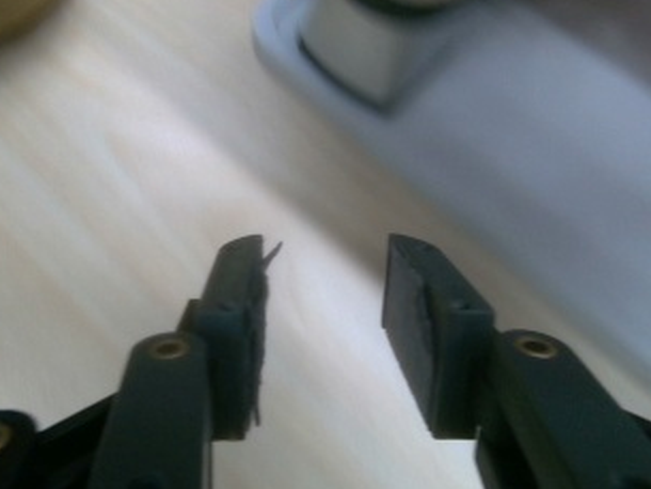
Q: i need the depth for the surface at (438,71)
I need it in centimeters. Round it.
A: roughly 20 centimeters
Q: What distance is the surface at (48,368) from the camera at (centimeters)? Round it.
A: roughly 15 centimeters
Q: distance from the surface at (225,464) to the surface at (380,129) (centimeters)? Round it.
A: roughly 14 centimeters
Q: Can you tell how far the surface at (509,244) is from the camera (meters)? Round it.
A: roughly 0.18 meters
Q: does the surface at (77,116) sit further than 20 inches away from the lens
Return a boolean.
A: false
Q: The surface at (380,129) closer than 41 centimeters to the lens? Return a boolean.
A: true
